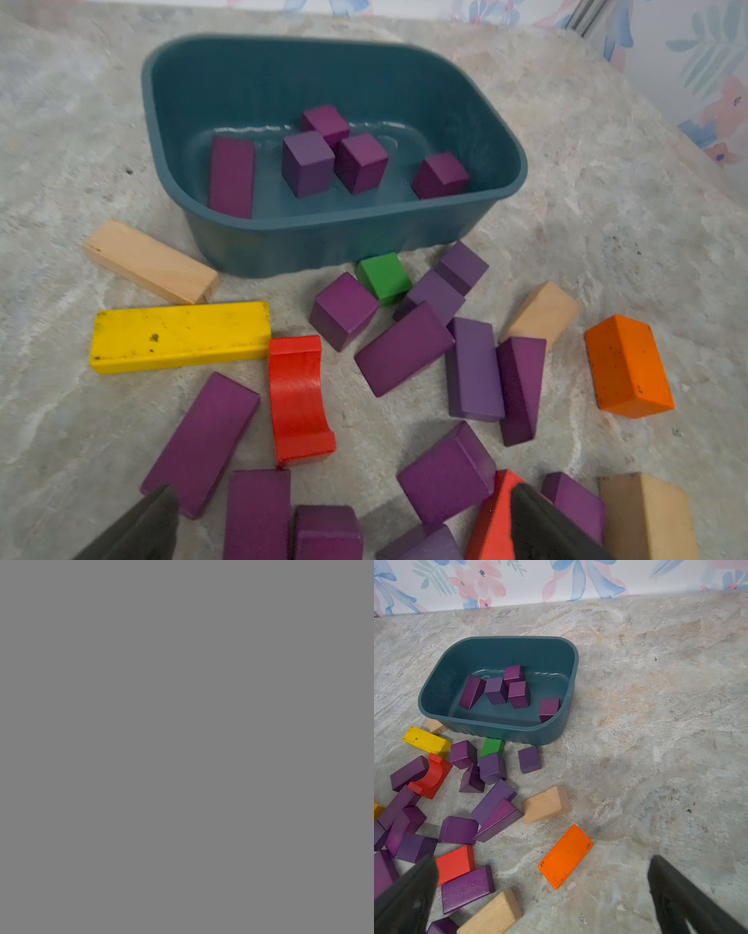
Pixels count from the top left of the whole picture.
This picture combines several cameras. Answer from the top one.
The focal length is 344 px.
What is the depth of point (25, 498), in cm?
15.3
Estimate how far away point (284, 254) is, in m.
0.201
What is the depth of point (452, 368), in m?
0.220
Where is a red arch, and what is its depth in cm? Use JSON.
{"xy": [298, 398], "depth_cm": 18.7}
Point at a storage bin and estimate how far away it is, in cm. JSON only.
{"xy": [338, 238], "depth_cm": 20.4}
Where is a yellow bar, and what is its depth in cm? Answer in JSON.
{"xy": [181, 337], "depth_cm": 18.5}
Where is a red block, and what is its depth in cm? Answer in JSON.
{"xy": [491, 541], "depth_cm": 17.1}
